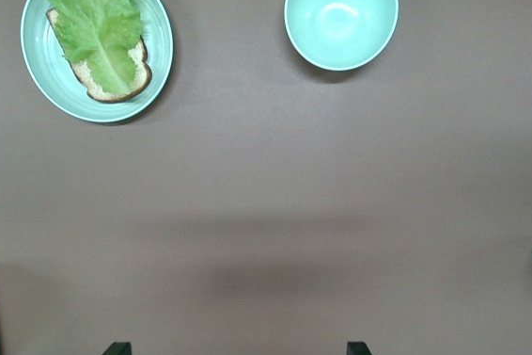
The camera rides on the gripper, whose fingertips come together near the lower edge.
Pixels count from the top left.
[request] How far are the pincers' tips from the pale green bowl located at [340, 24] (cm)? Round it. Use a full sentence.
[reply] The straight-line distance between the gripper tips and the pale green bowl located at [340, 24] is 45 cm.
